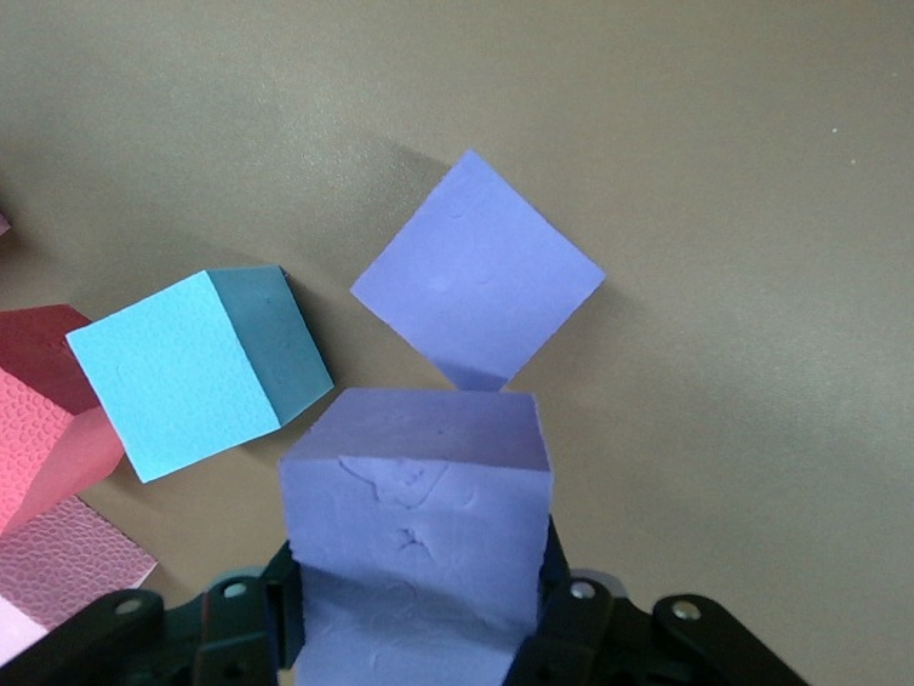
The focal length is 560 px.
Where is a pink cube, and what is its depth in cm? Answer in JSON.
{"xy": [62, 446], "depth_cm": 20.5}
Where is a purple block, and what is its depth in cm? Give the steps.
Pixel: (477, 279)
Edge pixels: (410, 219), (543, 343)
Size in the image = √((543 − 410)² + (343 − 219)²) = 182 px
True size ≈ 5.9 cm
Depth = focal length × true size / size in the image = 560 × 5.9 / 182 = 18.2 cm
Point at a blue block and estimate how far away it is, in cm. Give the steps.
Pixel: (197, 370)
Edge pixels: (107, 412), (302, 320)
Size in the image = √((302 − 107)² + (412 − 320)²) = 216 px
True size ≈ 8.0 cm
Depth = focal length × true size / size in the image = 560 × 8.0 / 216 = 20.7 cm
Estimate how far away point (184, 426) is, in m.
0.195
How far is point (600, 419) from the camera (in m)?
0.246
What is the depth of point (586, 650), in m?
0.088
